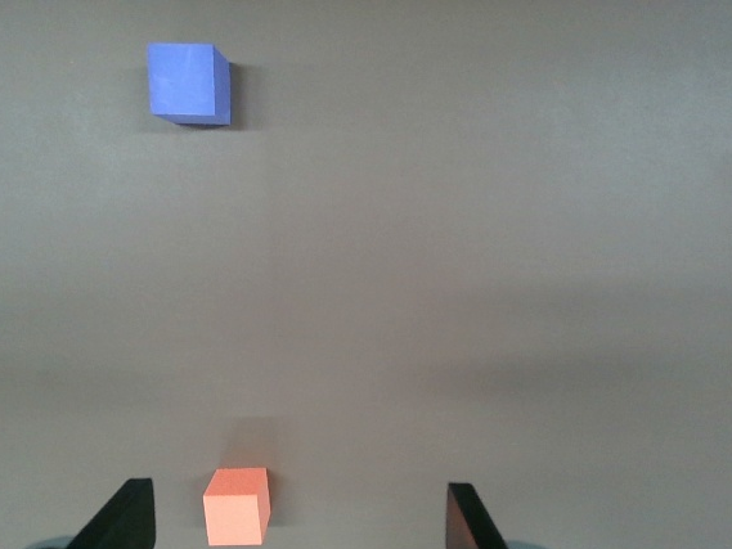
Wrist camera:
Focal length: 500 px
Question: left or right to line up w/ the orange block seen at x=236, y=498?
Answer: Left, as far as I can tell.

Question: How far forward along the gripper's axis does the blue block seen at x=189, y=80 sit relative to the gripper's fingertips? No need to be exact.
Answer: That'd be 31cm.

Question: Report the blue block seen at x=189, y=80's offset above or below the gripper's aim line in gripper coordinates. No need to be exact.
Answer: In the tool frame, the vertical correction needed to align with the blue block seen at x=189, y=80 is 23cm up.

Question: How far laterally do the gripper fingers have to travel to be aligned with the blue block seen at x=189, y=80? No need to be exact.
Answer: 12cm to the left, approximately.

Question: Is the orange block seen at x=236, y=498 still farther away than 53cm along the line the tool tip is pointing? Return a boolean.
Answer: False

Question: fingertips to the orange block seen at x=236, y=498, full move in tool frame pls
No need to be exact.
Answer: Move 10cm to the left, 19cm down and 36cm forward.

